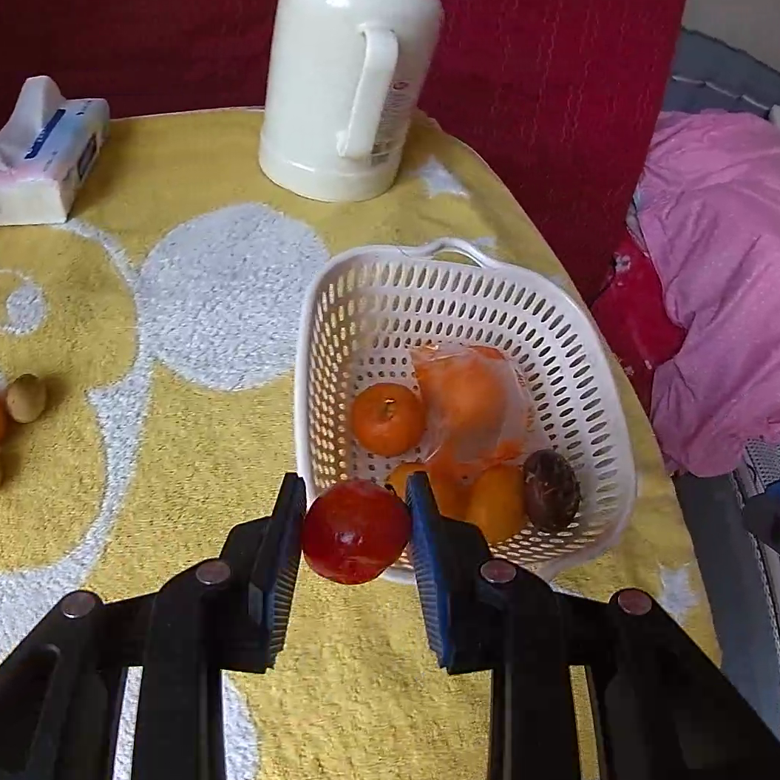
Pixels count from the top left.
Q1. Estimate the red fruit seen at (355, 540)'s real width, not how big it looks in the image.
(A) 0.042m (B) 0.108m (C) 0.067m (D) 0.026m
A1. (D) 0.026m

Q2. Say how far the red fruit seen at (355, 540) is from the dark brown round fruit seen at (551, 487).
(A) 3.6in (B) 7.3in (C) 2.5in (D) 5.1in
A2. (D) 5.1in

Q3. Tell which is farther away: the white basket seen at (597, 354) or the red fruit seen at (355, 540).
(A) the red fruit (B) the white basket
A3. (B) the white basket

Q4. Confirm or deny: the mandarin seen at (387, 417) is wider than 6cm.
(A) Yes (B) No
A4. (B) No

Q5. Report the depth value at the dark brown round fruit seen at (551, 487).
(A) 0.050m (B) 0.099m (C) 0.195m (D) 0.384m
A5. (C) 0.195m

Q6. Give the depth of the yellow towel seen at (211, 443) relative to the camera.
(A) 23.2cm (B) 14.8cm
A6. (A) 23.2cm

